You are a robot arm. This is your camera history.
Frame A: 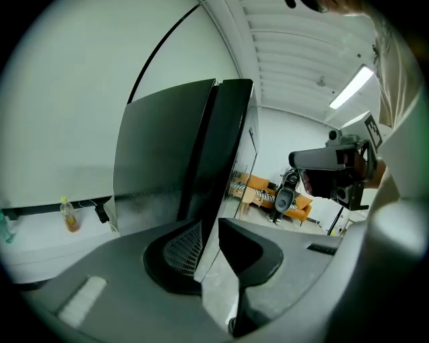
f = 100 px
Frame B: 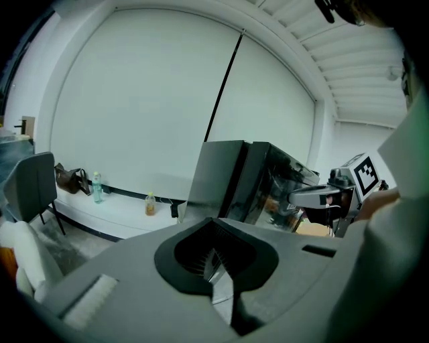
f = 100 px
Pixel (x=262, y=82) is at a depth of 0.85 m.
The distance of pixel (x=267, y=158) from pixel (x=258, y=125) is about 1.00 m.
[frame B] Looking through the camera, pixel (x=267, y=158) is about 0.15 m away.
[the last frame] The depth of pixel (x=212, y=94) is 0.75 m.
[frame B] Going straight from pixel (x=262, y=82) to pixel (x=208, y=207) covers 1.34 m.
